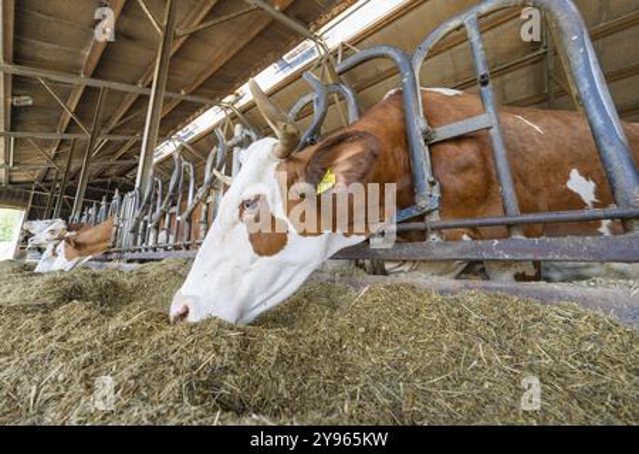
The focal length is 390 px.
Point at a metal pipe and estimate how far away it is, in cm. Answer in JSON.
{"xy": [496, 124], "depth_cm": 143.6}
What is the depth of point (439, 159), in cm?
161.9
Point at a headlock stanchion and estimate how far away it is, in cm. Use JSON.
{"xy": [412, 128], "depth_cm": 161.9}
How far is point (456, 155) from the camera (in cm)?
160.3
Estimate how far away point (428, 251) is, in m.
1.481
